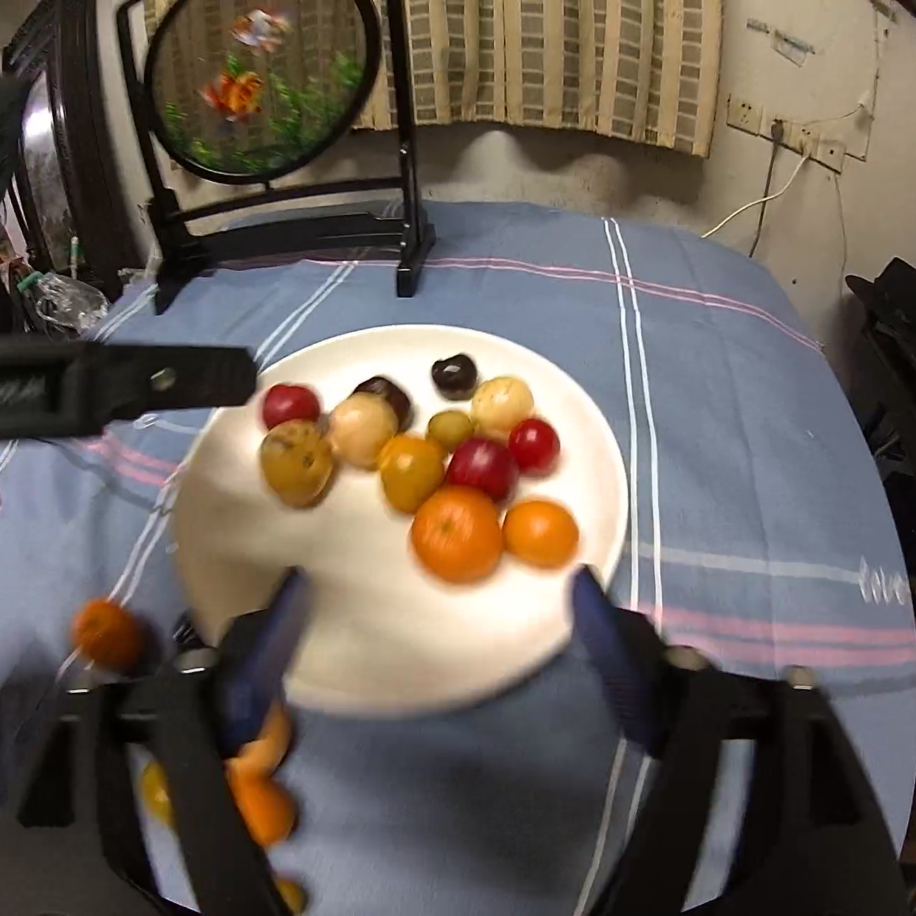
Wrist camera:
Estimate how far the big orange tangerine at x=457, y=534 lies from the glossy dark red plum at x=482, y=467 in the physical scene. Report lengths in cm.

4.2 cm

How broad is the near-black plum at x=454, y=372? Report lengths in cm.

3.0 cm

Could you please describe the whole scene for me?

A pale plate holding an assortment of small, round fruits sits on a blue cloth with white and pink stripes, and a few more fruits lie on the cloth at the lower left. Dark gripper fingers reach in from the bottom of the view. Behind the plate are a round decorative screen on a black stand, a patterned curtain and a wall with sockets.

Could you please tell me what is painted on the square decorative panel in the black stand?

The panel is actually round rather than square, and it shows orange fish and green plants.

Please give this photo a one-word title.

Fruits

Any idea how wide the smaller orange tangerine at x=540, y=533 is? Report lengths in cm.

3.7 cm

